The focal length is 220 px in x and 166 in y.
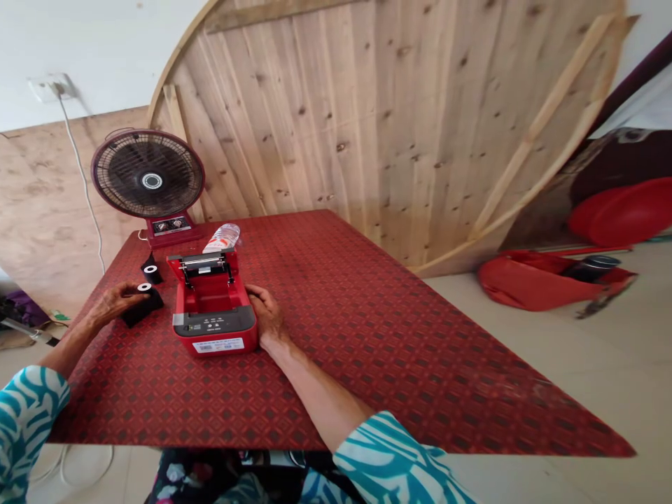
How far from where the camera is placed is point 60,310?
2.364ft

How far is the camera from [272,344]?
33.8 centimetres

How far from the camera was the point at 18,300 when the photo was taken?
23.18 inches

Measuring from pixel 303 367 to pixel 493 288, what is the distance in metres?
1.70

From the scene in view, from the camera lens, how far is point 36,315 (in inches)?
26.04

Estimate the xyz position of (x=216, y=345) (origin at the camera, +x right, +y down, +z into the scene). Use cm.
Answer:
(-15.0, 18.3, 29.7)

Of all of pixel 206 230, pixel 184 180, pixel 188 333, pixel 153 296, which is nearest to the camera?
pixel 188 333

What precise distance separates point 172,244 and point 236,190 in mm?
405

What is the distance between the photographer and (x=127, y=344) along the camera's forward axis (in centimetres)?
29.2

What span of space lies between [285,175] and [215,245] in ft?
1.77

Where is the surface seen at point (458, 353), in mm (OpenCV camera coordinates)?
(154, 196, 473)

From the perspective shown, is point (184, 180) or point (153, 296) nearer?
point (153, 296)

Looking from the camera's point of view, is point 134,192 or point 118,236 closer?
point 134,192

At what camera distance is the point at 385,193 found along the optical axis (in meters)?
1.18

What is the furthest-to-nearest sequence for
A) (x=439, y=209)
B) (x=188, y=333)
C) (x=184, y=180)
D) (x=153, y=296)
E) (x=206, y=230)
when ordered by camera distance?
(x=439, y=209), (x=206, y=230), (x=184, y=180), (x=153, y=296), (x=188, y=333)

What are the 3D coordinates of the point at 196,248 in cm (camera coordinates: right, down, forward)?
(-36.7, -1.4, 58.5)

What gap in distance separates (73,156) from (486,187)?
1.72 metres

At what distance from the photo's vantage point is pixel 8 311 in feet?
1.93

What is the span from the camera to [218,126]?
665mm

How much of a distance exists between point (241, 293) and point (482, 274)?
172.8 centimetres

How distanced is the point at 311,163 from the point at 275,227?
0.39 metres

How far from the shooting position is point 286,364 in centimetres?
32.8

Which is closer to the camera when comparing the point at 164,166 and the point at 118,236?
the point at 164,166
